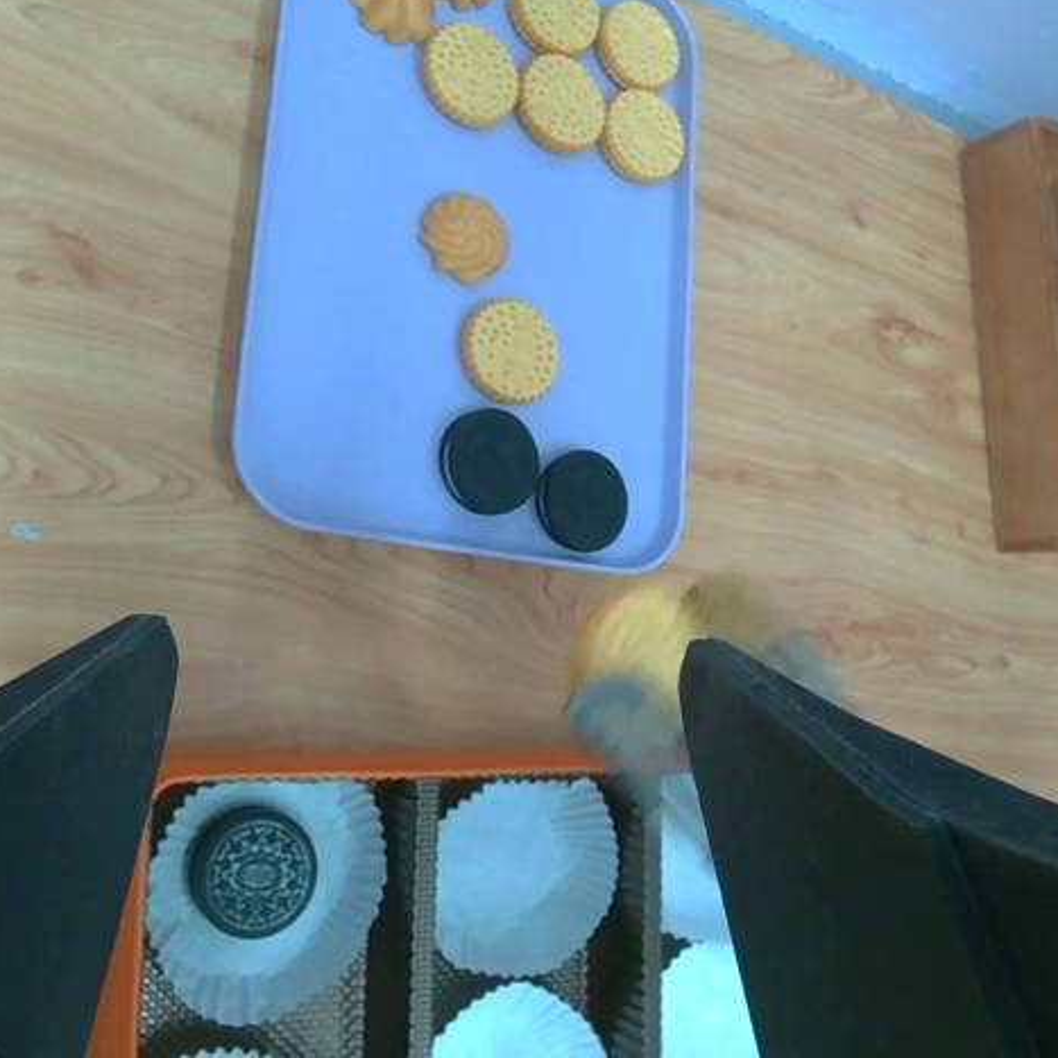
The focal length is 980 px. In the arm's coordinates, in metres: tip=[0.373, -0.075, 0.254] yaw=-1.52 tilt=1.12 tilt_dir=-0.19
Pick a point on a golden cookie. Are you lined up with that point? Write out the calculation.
Golden cookie: pixel (508, 345)
Spot straight below the gripper: (139, 683)
Error right in the picture ≈ 0.147 m
Error up in the picture ≈ 0.154 m
Picture right, in the arm's axes = (cos(yaw), sin(yaw)) = (cos(-1.52), sin(-1.52)) = (0.051, -0.999)
Picture up, in the arm's axes = (-sin(yaw), cos(yaw)) = (0.999, 0.051)
Move = error right * picture right + error up * picture up = 0.147 * (0.051, -0.999) + 0.154 * (0.999, 0.051) = (0.161, -0.139) m
Goal = tip + move = (0.373, -0.075) + (0.161, -0.139) = (0.534, -0.214) m
Length of the move = sqrt(0.161^2 + (-0.139)^2) = 0.213 m
Lined up (within 0.02 m)? 0.213 >= 0.02, so no
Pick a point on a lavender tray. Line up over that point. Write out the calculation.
Lavender tray: pixel (354, 390)
Spot straight below the gripper: (139, 683)
Error right in the picture ≈ 0.078 m
Error up in the picture ≈ 0.124 m
Picture right, in the arm's axes = (cos(yaw), sin(yaw)) = (cos(-1.52), sin(-1.52)) = (0.051, -0.999)
Picture up, in the arm's axes = (-sin(yaw), cos(yaw)) = (0.999, 0.051)
Move = error right * picture right + error up * picture up = 0.078 * (0.051, -0.999) + 0.124 * (0.999, 0.051) = (0.128, -0.072) m
Goal = tip + move = (0.373, -0.075) + (0.128, -0.072) = (0.501, -0.147) m
Length of the move = sqrt(0.128^2 + (-0.072)^2) = 0.147 m
Already lined up (within 0.02 m)? 0.147 >= 0.02, so no
